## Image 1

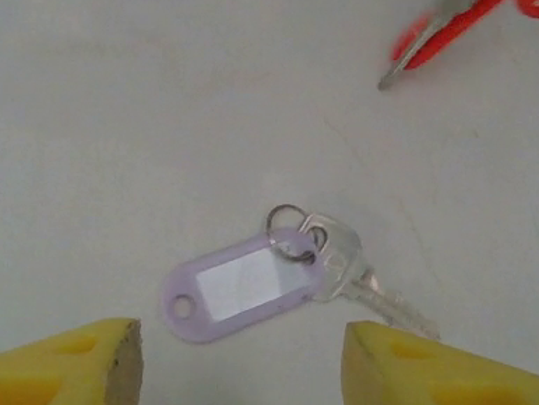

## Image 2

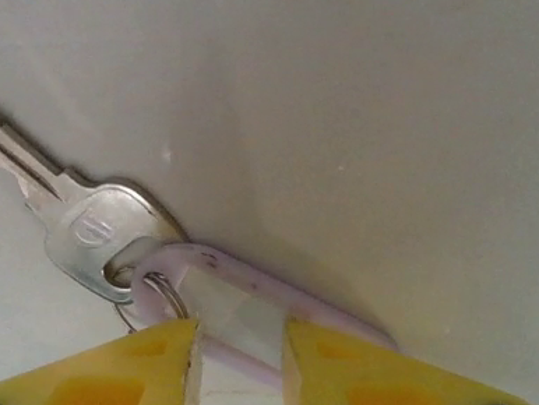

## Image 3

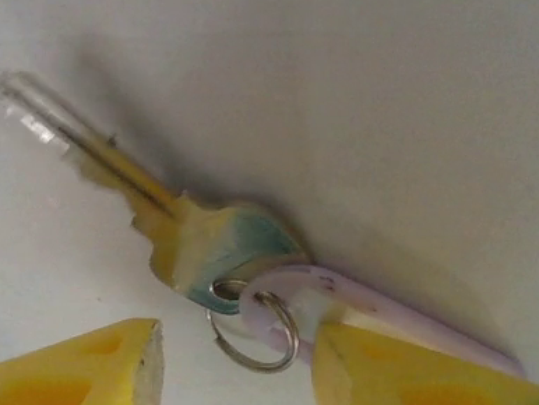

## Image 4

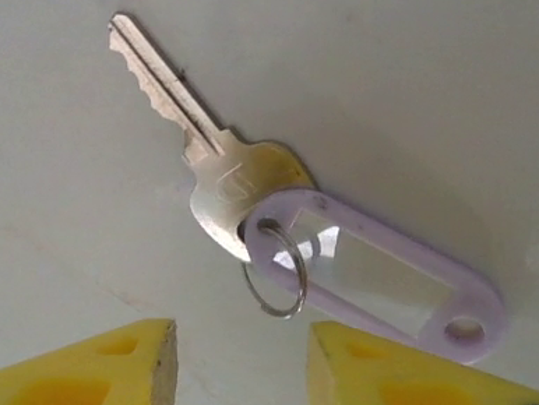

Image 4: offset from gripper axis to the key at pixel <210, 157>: 6 millimeters left, then 24 millimeters up
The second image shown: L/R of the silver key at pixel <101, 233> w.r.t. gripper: Left
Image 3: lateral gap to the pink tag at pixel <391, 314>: 22 millimeters right
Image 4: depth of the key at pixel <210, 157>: 104 millimeters
